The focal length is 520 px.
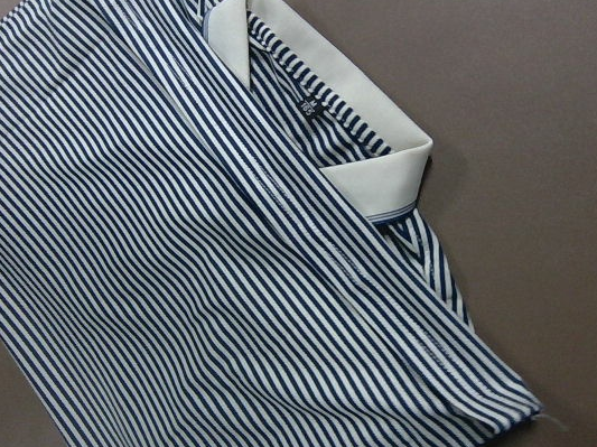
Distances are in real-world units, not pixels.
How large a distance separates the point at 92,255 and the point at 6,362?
119 millimetres

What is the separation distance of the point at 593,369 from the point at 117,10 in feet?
1.30

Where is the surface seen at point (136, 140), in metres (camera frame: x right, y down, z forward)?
(-0.118, -0.061, 0.382)

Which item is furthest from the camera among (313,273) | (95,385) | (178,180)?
(95,385)

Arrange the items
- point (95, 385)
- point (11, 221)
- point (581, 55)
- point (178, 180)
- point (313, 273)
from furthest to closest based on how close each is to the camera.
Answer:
point (11, 221) > point (95, 385) > point (178, 180) > point (313, 273) > point (581, 55)

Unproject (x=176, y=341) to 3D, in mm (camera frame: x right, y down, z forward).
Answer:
(-90, 87, 388)

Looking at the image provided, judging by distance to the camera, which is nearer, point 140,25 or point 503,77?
point 503,77

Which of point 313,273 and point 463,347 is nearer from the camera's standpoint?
point 463,347

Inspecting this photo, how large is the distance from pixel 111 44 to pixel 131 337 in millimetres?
225

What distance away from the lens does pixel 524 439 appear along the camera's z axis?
28.7cm

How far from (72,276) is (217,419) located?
16.3 cm

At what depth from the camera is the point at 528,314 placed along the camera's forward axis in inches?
11.29

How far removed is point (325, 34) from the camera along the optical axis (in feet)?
1.08

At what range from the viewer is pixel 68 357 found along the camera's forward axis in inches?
16.26

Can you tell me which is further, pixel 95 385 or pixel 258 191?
pixel 95 385

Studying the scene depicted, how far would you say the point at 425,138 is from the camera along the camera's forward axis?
0.30 meters

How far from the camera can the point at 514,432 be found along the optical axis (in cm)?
28.8

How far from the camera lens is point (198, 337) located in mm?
377

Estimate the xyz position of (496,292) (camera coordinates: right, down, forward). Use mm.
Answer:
(113, 40, 293)

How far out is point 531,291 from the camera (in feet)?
0.94

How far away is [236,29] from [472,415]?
27.8 centimetres

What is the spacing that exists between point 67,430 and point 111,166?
0.670ft

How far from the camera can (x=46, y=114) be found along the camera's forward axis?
0.42 metres
